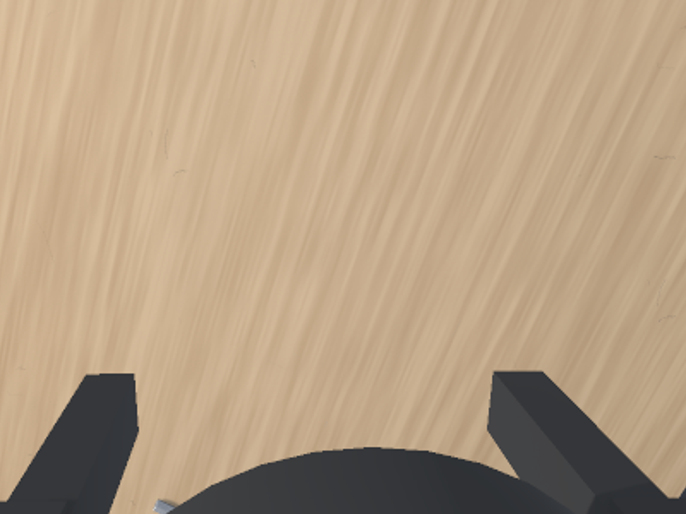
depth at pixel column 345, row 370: 28.8 cm
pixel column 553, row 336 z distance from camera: 29.1 cm
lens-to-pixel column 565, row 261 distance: 28.0 cm
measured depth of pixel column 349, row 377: 28.9 cm
